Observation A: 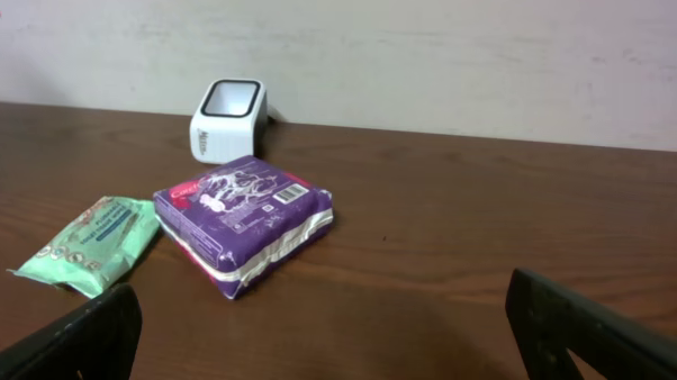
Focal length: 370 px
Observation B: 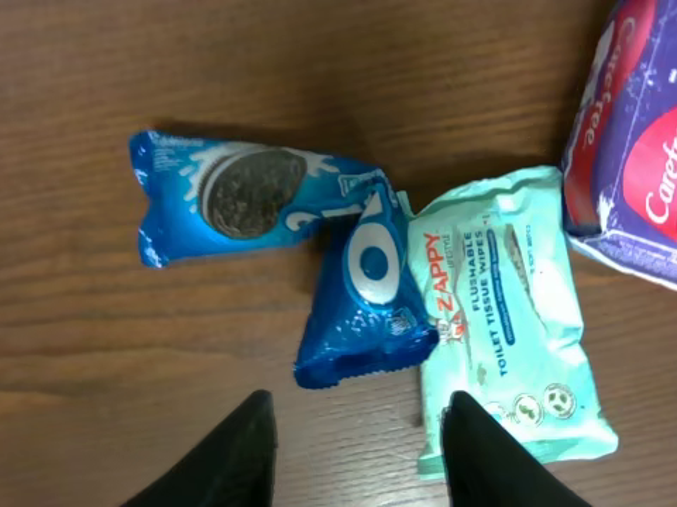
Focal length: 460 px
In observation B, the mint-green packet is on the right.
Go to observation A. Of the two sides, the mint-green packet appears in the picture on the left.
